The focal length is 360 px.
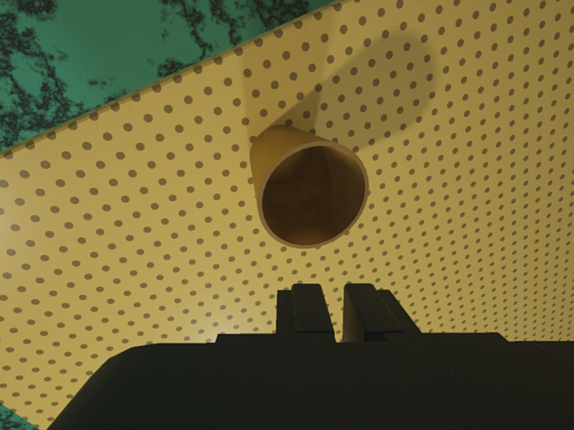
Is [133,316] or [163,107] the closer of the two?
[163,107]

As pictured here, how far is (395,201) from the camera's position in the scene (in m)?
0.39

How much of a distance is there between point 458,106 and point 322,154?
160 mm

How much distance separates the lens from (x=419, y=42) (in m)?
0.32

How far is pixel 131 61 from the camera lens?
94.4 cm

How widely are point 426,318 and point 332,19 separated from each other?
1.305 feet

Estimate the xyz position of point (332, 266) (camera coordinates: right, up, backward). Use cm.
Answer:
(5.2, -5.8, -41.0)

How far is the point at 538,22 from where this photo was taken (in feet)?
1.12

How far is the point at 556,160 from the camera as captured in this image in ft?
1.41

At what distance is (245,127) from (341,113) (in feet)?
0.29

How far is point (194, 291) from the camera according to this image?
0.37 metres

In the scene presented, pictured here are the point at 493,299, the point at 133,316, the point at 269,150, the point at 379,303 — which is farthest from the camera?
the point at 493,299

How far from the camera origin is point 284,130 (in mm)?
289

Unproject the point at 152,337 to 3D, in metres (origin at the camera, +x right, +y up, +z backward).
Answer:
(-0.143, -0.130, -0.387)

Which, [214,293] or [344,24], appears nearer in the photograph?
[344,24]

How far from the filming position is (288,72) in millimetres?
300

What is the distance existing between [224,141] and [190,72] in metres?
0.06
